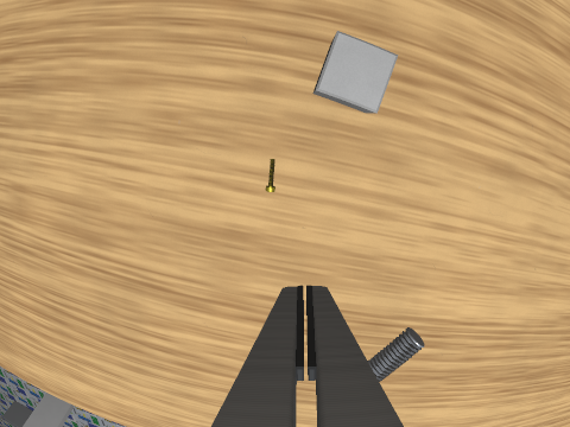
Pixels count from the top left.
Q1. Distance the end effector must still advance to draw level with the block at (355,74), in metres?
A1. About 0.059 metres, forward only.

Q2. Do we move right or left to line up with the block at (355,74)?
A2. That's right.

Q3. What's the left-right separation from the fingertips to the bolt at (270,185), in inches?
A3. Looks like 0.8 inches left.

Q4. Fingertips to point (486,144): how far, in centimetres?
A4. Around 15.9 centimetres to point (486,144).

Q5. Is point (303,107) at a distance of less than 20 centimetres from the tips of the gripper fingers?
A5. Yep

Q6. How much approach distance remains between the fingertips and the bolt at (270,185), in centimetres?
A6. Approximately 8.6 centimetres.

